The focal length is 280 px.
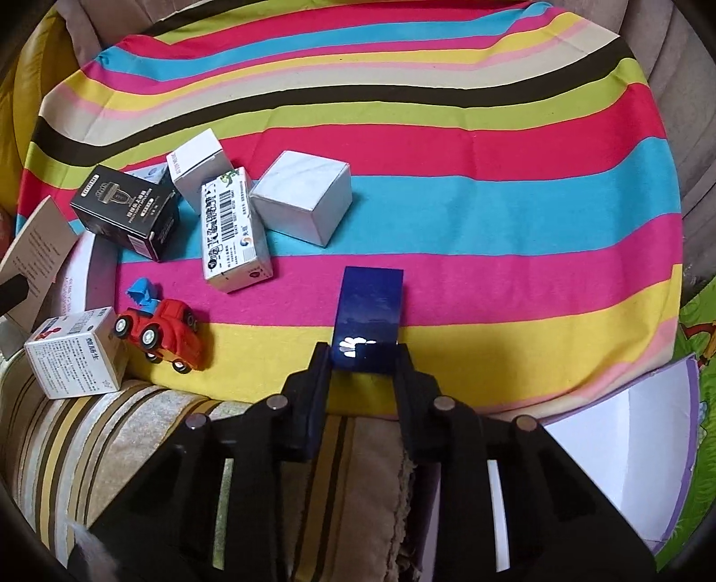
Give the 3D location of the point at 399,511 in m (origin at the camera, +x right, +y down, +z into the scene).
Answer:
(0.017, 0.106, 0.091)

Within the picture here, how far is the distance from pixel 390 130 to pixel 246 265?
0.16 metres

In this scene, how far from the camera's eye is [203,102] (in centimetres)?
26.4

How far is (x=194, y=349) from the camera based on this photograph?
12.2 cm

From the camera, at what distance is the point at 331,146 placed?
0.20 m

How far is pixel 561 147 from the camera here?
0.17 metres

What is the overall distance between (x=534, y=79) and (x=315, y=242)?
306mm

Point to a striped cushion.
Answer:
(112, 439)

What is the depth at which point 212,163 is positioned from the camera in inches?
5.90

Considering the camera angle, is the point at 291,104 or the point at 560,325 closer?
the point at 560,325

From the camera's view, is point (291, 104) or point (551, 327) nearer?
point (551, 327)

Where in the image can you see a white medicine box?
(74, 353)

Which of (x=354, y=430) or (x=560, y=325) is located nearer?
(x=354, y=430)

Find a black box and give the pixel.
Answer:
(127, 212)

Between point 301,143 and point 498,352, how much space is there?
20.9 cm

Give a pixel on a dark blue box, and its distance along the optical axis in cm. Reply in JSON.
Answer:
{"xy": [368, 313], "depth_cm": 11.9}

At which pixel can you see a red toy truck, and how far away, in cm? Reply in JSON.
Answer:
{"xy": [161, 334], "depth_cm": 10.6}

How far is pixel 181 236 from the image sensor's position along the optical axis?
0.556 feet

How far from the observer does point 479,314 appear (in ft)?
0.46

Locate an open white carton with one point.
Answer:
(627, 430)

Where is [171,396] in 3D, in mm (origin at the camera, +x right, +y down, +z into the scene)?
(-104, 64, 113)

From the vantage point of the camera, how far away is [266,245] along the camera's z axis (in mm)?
155

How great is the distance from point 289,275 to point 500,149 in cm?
19.7
